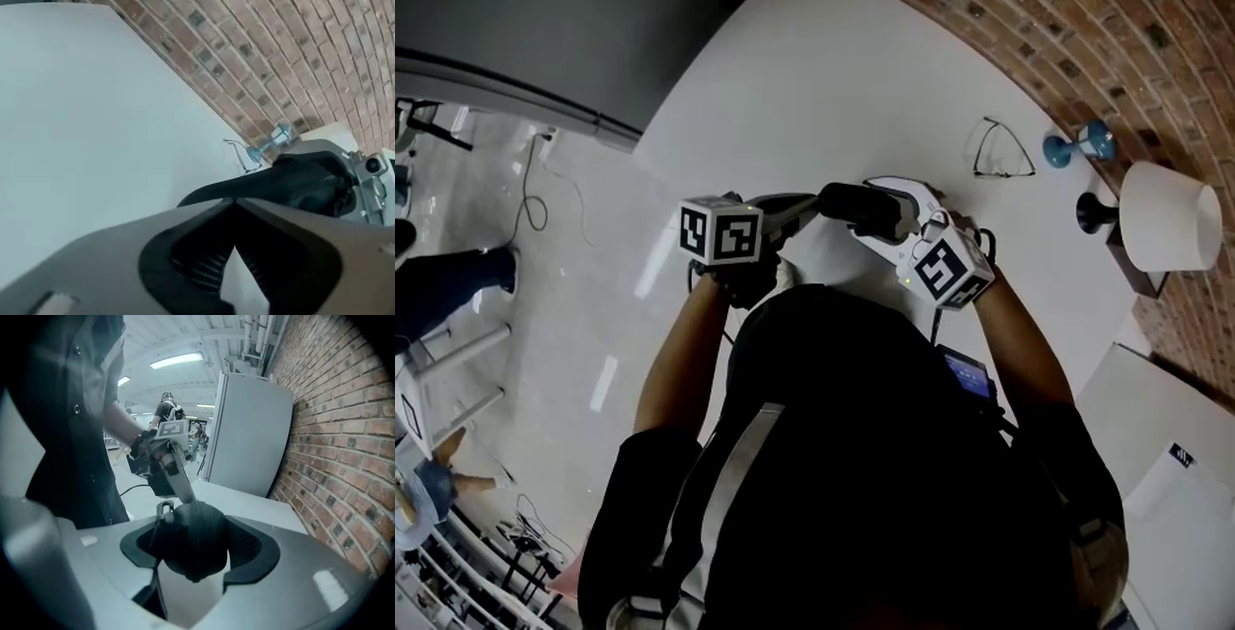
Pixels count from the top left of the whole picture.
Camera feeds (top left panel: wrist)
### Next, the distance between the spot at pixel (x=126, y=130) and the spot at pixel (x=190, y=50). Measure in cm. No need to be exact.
36 cm

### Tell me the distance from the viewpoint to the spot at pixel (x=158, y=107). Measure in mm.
353 mm

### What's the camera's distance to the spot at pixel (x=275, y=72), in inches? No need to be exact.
18 in

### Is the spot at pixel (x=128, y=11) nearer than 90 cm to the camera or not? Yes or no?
yes

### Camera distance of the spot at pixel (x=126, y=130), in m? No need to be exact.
0.26 m

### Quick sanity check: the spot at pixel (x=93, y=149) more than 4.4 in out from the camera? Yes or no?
yes

